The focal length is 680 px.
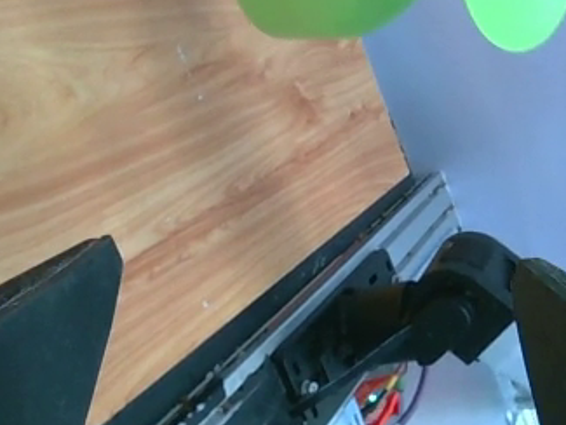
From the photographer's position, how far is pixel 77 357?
129mm

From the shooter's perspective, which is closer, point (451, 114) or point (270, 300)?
point (270, 300)

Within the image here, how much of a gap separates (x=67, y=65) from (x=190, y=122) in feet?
0.327

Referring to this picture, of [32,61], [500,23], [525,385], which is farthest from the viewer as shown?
[525,385]

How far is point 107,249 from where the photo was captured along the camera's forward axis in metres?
0.145

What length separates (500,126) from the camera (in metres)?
0.758

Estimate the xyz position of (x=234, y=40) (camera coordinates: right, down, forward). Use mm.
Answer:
(-38, -135, 531)

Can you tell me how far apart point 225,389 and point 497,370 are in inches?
18.78

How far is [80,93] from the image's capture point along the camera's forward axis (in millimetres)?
398

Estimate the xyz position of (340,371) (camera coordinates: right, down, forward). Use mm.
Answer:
(45, 122, 529)

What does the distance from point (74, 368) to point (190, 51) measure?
0.387m

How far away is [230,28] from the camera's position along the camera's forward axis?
53.1 cm

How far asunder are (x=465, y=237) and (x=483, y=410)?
0.333 m

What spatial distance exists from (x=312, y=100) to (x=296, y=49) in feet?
0.157

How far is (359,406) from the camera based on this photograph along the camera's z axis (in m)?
0.559

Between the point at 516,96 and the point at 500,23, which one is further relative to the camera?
the point at 516,96

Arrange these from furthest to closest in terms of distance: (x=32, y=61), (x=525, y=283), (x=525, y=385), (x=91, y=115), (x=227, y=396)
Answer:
(x=525, y=385) > (x=227, y=396) > (x=91, y=115) > (x=32, y=61) > (x=525, y=283)

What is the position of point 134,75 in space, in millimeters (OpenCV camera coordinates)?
(-94, -88, 436)

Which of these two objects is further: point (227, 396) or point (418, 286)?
point (418, 286)

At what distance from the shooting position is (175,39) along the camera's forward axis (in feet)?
1.558

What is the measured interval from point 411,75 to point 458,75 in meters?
0.056

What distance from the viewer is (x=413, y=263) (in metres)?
0.700

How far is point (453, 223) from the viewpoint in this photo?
814 mm
